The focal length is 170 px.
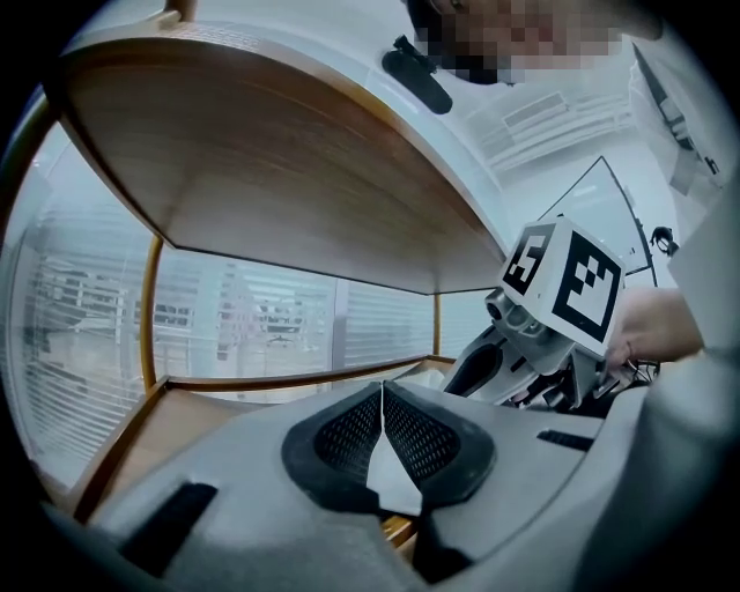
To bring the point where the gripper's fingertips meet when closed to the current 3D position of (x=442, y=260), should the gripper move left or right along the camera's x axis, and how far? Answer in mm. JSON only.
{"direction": "right", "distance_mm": 87}

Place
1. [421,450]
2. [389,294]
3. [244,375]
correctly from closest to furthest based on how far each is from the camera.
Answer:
[421,450], [244,375], [389,294]

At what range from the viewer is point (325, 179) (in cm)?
9.1

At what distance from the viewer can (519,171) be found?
5.766 feet

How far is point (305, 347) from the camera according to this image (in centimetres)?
39.3

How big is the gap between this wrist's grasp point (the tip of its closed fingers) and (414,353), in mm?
567

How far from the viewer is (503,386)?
0.102 metres

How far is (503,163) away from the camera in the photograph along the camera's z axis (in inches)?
67.20

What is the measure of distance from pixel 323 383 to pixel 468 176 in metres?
1.701

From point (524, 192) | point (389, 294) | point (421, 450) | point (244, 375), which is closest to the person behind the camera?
point (421, 450)

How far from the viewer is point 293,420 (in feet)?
0.201

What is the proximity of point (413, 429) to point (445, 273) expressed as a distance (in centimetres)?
27.8

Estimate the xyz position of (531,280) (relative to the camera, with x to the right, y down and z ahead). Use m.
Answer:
(0.104, -0.010, 0.093)

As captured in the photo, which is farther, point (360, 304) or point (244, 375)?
point (360, 304)

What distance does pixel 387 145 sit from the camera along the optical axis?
0.065 metres

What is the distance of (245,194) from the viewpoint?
3.80 inches

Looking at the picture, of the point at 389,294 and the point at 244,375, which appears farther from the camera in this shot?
the point at 389,294

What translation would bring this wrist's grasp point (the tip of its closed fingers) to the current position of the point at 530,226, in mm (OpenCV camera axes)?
(122, -112, 2)

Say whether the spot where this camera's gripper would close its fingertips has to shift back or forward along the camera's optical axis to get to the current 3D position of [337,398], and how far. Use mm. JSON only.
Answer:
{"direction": "back", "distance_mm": 27}

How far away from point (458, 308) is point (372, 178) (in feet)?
2.831

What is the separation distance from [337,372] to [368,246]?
0.290 metres

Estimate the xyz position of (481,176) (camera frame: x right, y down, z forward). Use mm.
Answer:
(1110, -1243, 1438)

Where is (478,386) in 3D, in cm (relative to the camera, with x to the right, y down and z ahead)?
(8.8, 7.8, 12.7)

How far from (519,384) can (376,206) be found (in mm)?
162

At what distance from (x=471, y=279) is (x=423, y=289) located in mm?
165

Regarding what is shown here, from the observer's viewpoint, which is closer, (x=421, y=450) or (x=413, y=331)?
(x=421, y=450)

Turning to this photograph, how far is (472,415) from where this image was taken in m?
0.062
